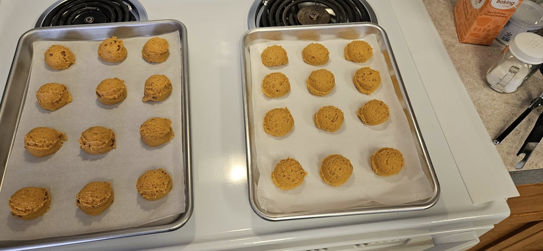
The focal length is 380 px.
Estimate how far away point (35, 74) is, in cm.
56.8
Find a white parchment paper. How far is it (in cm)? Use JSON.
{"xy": [332, 142], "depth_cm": 53.5}
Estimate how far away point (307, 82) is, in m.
0.58
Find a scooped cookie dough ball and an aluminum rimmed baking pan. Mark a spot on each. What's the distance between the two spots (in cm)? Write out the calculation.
Scooped cookie dough ball: pixel (43, 141), depth ≈ 49.3 cm
Aluminum rimmed baking pan: pixel (306, 120), depth ≈ 55.2 cm
Difference across the image ≈ 35.1 cm
Depth difference = 55.2 - 49.3 = 5.9 cm
Distance = sqrt(difference across the image^2 + depth difference^2) = sqrt(35.1^2 + 5.9^2) = 35.6 cm
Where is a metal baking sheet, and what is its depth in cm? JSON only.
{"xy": [398, 91], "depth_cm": 56.9}
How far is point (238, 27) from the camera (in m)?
0.63
